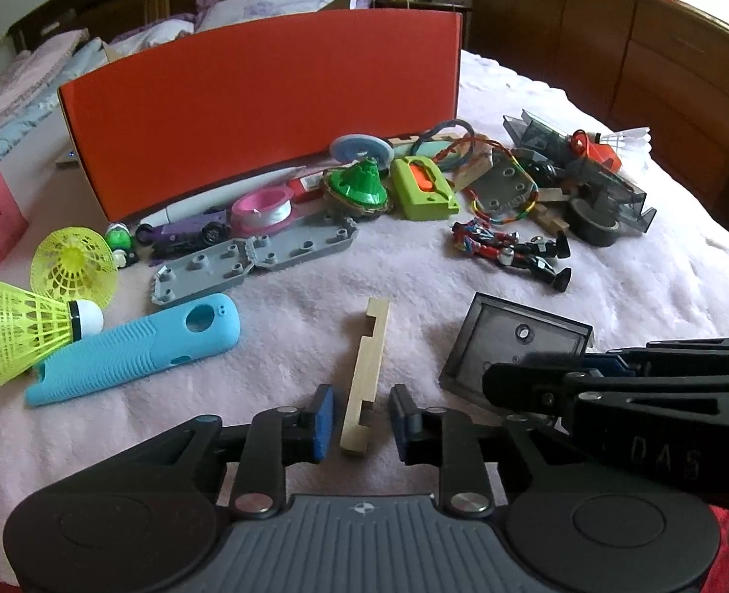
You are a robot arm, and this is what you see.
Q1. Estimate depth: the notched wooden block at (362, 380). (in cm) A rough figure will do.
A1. roughly 16 cm

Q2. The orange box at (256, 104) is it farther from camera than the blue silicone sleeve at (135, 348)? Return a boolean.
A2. true

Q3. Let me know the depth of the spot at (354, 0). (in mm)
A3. roughly 1289 mm

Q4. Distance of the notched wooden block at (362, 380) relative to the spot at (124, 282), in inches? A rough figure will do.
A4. roughly 7 in

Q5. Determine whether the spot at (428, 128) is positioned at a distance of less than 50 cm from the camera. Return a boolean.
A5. true

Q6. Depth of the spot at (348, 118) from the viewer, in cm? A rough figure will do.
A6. roughly 28 cm

